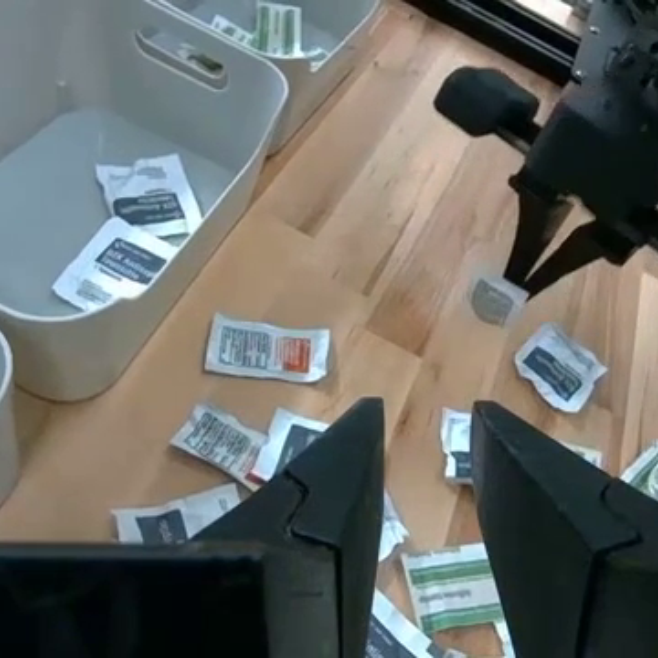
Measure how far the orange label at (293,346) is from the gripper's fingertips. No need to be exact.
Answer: 219 millimetres
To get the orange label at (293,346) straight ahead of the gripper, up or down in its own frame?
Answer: down
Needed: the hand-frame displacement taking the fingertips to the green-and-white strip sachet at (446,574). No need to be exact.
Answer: 21 millimetres to the right, 145 millimetres down, 125 millimetres forward
